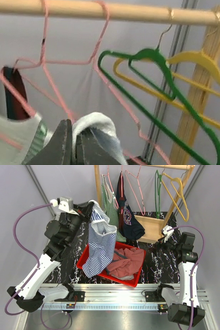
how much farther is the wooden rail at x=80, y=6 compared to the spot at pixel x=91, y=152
371 mm
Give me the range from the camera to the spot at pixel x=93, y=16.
487 mm
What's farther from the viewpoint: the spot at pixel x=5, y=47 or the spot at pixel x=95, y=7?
the spot at pixel x=5, y=47
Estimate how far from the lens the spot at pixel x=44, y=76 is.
715 mm
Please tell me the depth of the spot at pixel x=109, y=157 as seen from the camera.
97 mm
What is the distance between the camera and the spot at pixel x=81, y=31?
731 mm
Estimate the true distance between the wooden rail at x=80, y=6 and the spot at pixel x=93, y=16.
28 mm
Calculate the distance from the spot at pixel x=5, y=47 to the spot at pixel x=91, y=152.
574 mm
